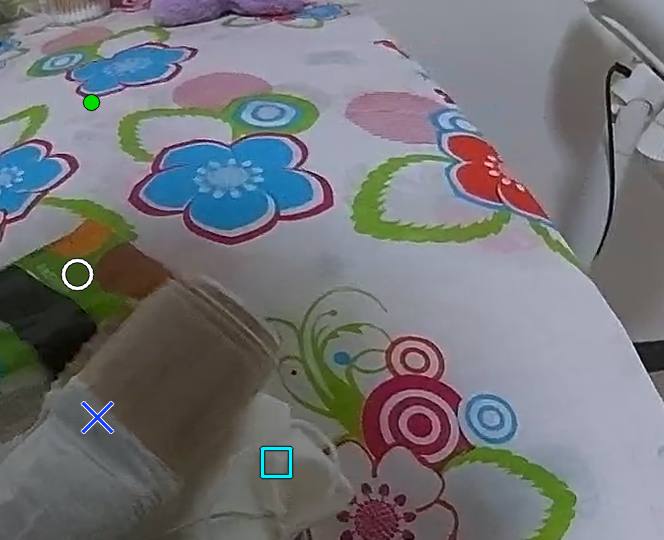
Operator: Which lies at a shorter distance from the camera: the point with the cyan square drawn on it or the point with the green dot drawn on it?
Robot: the point with the cyan square drawn on it
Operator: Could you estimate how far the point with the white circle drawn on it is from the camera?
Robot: 15.8 cm
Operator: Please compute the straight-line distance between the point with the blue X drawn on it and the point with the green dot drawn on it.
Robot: 26.9 cm
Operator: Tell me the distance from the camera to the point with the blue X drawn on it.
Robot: 10.3 cm
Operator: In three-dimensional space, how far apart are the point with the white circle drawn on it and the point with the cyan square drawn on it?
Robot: 8.6 cm
